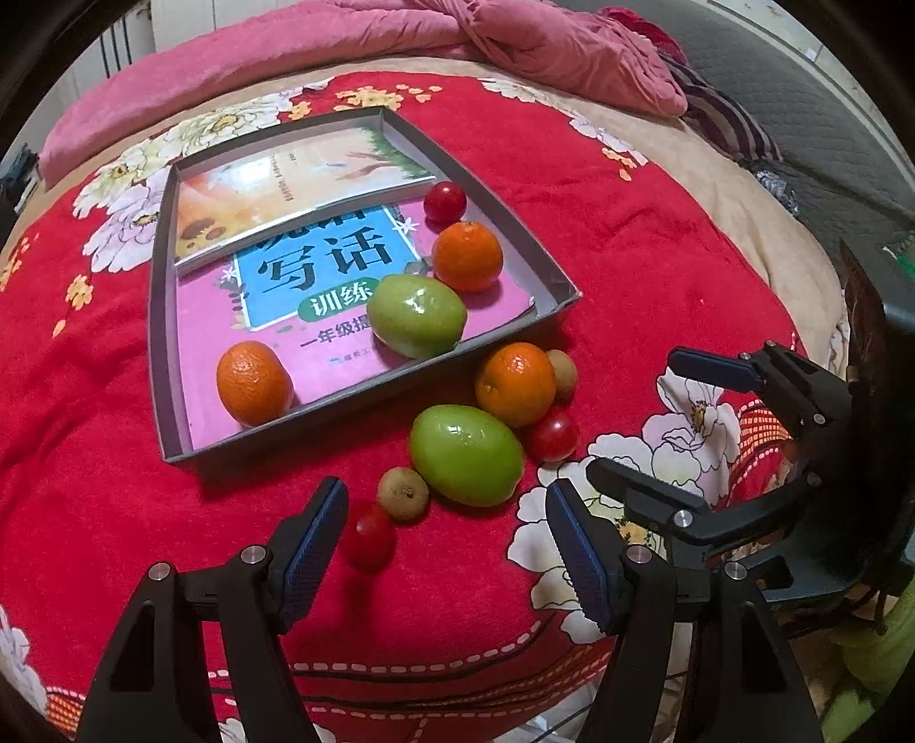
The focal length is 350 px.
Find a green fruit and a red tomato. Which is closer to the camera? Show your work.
Green fruit: pixel (465, 452), depth ≈ 14.5 cm
Red tomato: pixel (551, 439), depth ≈ 17.1 cm
Comparison: 14.5 < 17.1
Closer to the camera: green fruit
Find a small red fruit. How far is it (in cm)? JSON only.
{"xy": [446, 199], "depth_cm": 21.3}
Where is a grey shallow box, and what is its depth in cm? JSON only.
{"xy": [532, 267], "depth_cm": 20.8}
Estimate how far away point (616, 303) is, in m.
0.225
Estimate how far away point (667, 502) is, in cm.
10.7
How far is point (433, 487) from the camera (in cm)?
15.3
